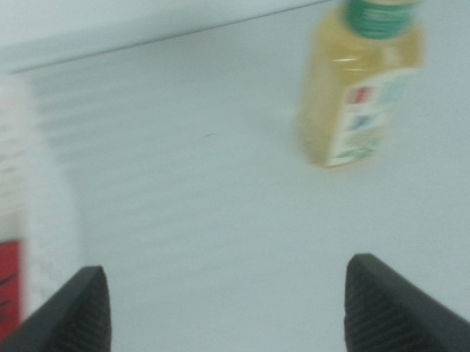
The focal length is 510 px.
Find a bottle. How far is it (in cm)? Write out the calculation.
Position in the image: (367, 41)
Opposite edges: (312, 52), (415, 72)
Size in pixels = √((415 - 312)² + (72 - 52)²) = 105 px
Actual size ≈ 6.9 cm
Distance from the camera = focal length × actual size / size in pixels = 510 × 6.9 / 105 = 33.5 cm
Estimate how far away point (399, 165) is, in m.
0.433
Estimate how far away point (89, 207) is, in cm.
43.5
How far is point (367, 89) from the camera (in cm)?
33.6
